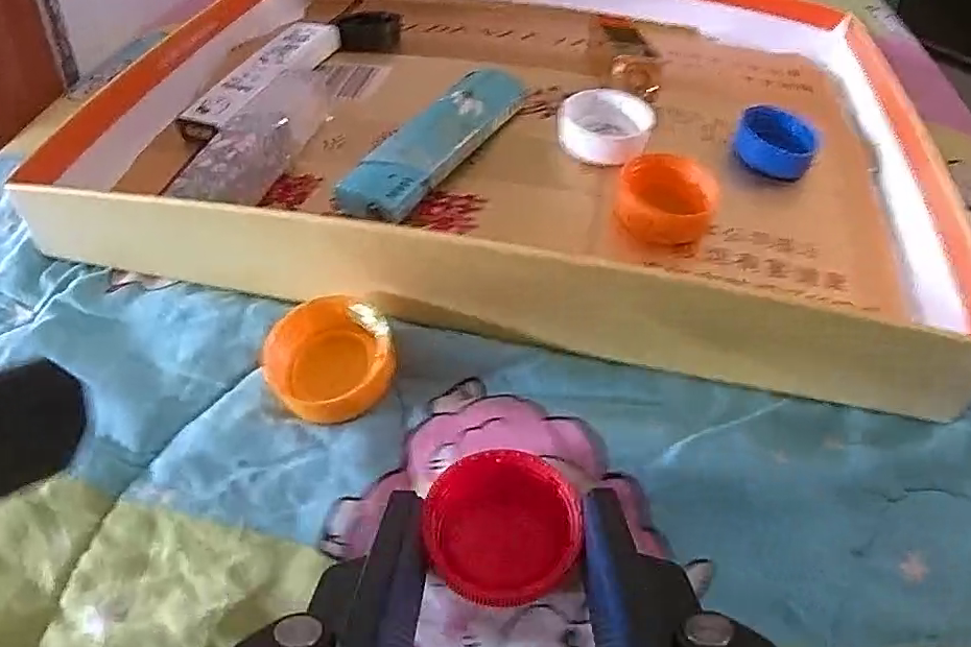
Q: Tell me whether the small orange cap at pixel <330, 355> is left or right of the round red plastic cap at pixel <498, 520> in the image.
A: left
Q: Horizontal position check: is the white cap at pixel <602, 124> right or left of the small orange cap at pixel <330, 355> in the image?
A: right
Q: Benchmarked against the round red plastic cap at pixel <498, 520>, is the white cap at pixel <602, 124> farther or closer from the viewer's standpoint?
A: farther
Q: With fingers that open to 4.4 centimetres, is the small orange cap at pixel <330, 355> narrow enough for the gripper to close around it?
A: yep
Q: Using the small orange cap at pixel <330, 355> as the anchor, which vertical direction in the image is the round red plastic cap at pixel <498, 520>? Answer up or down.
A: down
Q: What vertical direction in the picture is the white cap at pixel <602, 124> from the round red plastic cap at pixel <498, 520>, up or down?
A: up
